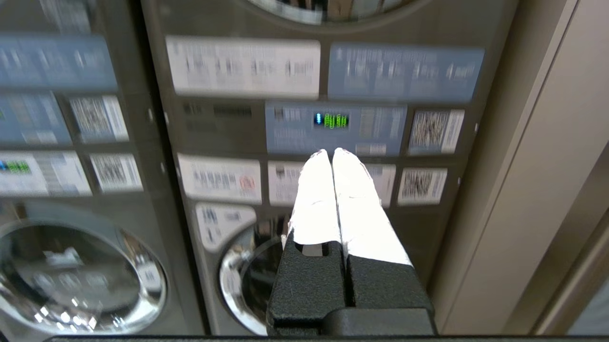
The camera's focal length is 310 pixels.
Q1. Going from the label at 231,68 to the dark grey machine at 295,77, what are the camera-frame left/right, up/down and forward/back distances? Give it in cm.
A1. 11.8 cm to the right / 1.7 cm down / 0.3 cm forward

Q2. Would the robot find the label too wide for its fingers, which open to 4.4 cm? Yes or no?
A2. Yes

